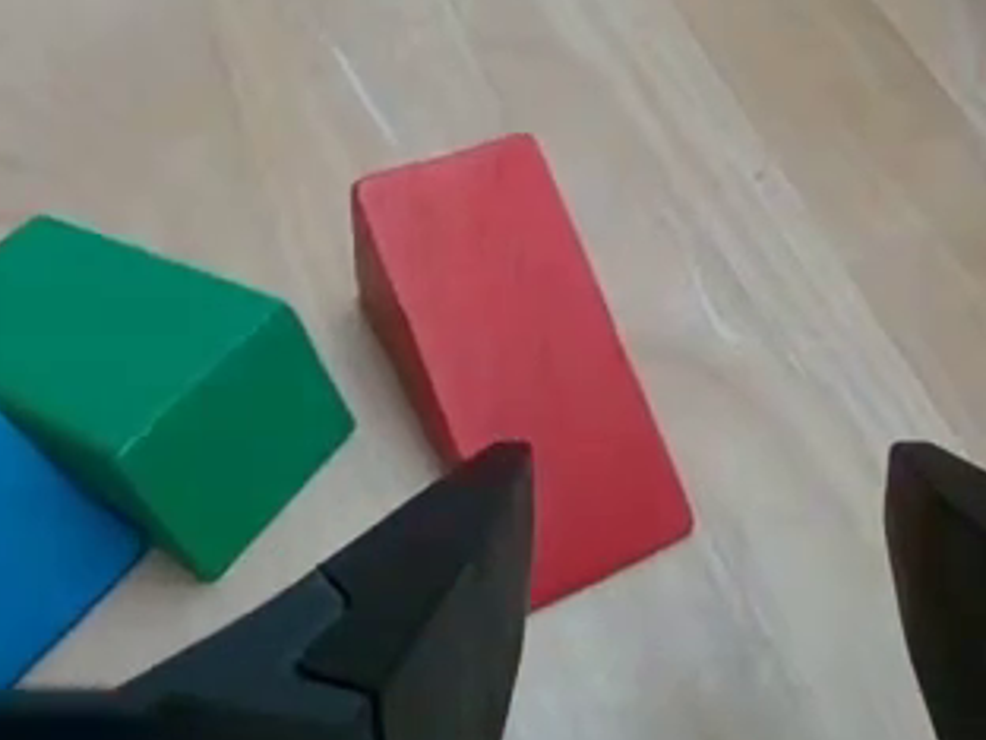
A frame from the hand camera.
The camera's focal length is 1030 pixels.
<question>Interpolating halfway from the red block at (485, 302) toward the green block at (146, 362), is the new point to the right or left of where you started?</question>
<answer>left</answer>
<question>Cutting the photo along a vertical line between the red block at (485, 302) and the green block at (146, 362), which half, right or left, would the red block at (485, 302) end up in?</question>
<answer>right</answer>
